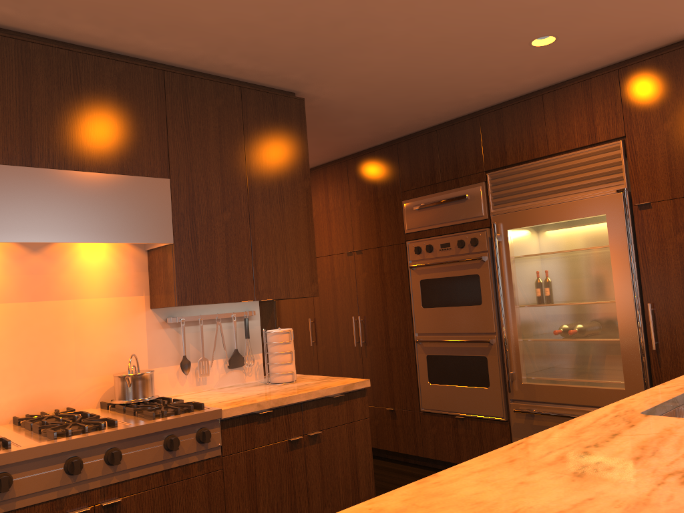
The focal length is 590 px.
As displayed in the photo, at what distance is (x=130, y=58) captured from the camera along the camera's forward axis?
9.38 feet

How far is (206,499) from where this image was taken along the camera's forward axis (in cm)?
247

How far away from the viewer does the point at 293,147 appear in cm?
343

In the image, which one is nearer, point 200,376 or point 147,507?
point 147,507

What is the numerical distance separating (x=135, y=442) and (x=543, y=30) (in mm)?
2644

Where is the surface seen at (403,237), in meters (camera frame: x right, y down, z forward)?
(0.48, -0.15, 4.65)

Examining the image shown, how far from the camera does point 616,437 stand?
161cm

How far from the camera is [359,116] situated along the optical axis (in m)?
4.08

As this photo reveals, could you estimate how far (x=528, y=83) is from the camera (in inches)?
145

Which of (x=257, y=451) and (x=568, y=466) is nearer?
(x=568, y=466)

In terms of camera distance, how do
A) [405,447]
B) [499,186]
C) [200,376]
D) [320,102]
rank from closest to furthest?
[200,376] → [320,102] → [499,186] → [405,447]

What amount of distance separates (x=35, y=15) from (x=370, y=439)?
250cm

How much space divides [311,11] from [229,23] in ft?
1.21

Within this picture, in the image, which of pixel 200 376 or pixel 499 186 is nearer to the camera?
pixel 200 376

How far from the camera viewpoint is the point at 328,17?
2.62m

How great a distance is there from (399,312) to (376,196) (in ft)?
3.16

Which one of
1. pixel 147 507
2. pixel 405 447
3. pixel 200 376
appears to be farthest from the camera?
pixel 405 447

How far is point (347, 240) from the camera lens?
514cm

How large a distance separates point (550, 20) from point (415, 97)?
3.61 ft

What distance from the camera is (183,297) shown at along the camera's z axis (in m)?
2.87

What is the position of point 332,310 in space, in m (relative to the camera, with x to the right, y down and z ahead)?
(-0.08, 0.49, 5.28)

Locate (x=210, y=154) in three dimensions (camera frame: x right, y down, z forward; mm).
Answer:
(-677, -526, 3056)

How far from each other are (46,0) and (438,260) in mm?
2968
